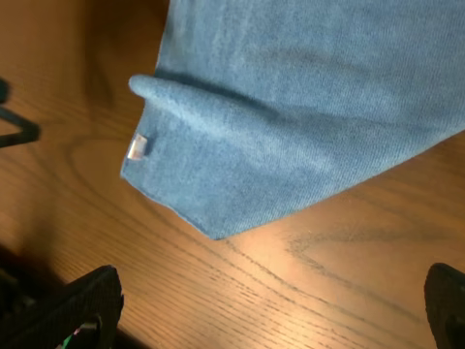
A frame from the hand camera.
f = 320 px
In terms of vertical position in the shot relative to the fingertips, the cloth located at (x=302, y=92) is further up.
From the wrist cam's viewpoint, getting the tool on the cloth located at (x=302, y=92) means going up.
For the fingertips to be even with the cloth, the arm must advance 181 millimetres.
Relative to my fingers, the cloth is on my right.
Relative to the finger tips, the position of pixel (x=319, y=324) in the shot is lower.
